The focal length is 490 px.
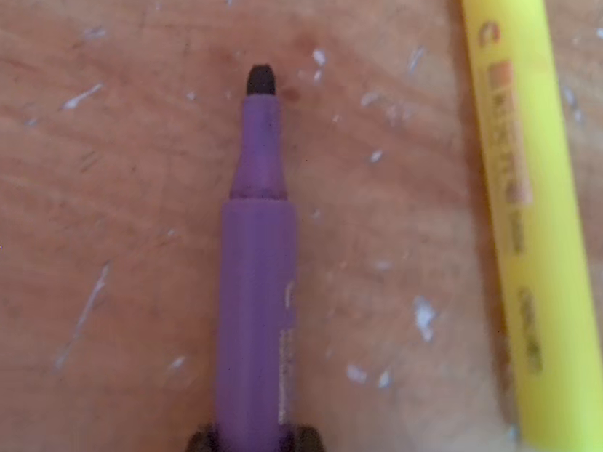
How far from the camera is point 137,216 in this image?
0.100 m

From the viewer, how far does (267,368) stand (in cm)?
8.8

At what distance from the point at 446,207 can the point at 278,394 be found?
0.172 ft

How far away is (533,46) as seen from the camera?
0.332 ft

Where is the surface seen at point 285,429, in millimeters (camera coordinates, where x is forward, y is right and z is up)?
(90, -3, -33)

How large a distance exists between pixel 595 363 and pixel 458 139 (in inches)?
1.88

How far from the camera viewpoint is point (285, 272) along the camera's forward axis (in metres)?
0.091

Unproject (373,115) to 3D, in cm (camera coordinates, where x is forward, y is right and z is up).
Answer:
(10.9, 1.5, 2.3)

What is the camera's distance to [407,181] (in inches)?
4.34

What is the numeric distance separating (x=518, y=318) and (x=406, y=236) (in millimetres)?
25

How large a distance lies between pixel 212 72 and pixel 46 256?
0.166 feet

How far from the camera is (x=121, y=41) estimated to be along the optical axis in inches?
3.93

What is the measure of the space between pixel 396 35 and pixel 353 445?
0.272 ft

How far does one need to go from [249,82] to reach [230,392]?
55 millimetres

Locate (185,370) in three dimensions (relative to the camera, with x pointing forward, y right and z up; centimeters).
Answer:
(10.1, -2.4, -2.7)

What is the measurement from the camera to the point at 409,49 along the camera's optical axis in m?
0.111

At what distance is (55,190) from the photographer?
0.097 meters

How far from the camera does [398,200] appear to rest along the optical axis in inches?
4.32
